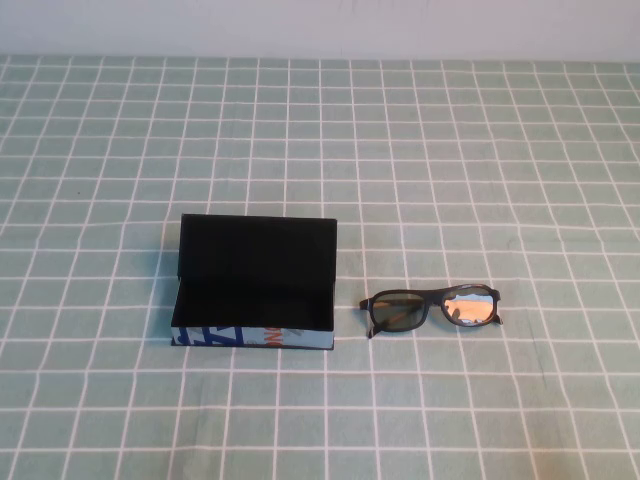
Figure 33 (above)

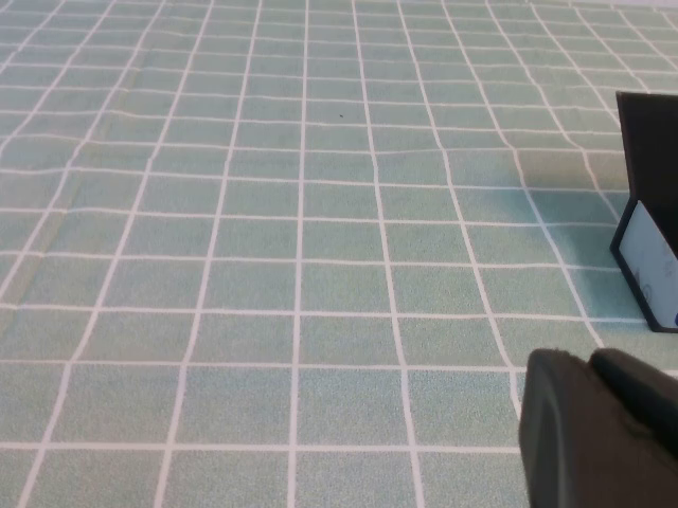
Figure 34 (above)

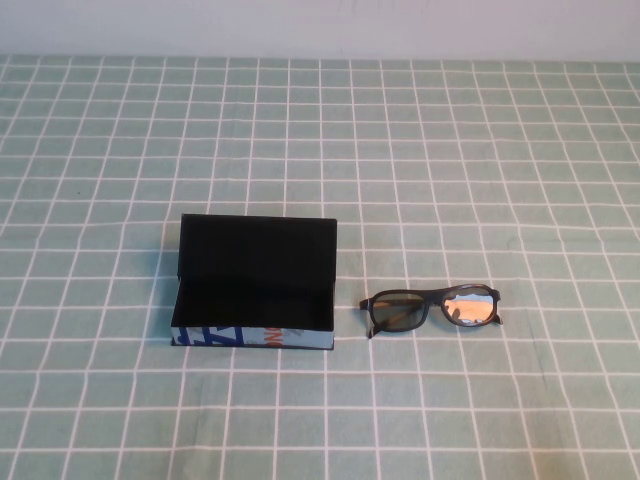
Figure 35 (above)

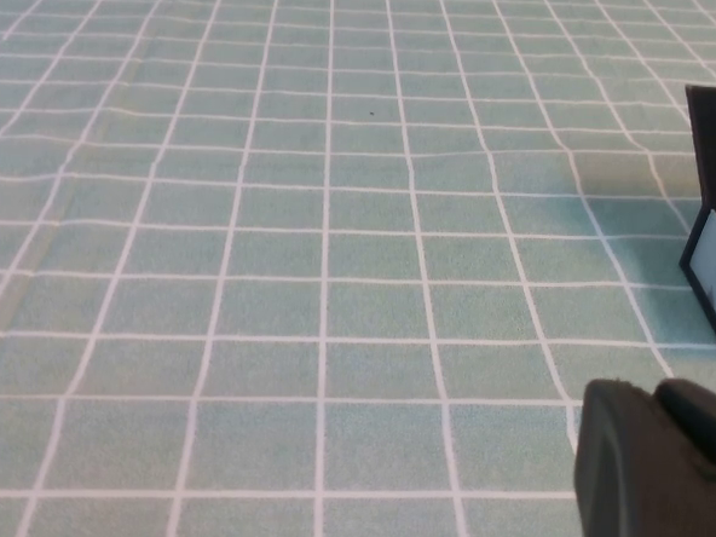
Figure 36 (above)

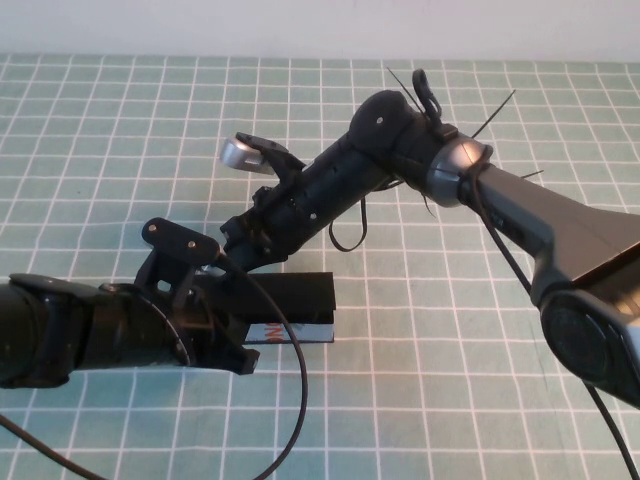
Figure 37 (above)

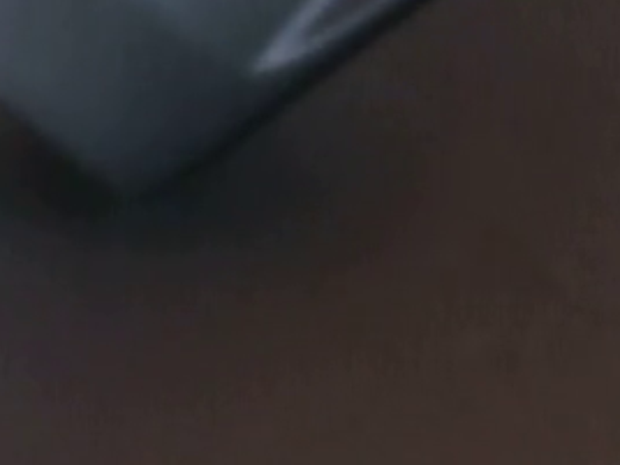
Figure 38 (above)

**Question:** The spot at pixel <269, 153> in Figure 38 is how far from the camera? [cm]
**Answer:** Approx. 11.5 cm.

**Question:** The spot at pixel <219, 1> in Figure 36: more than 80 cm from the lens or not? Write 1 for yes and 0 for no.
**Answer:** 0

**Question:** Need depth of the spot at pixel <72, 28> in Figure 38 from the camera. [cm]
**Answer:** Approx. 8.2 cm.

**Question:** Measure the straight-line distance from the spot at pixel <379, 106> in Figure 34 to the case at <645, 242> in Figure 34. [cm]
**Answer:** Approx. 23.6 cm.

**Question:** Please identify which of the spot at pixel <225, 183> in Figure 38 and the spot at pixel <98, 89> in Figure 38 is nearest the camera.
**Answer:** The spot at pixel <98, 89> in Figure 38.

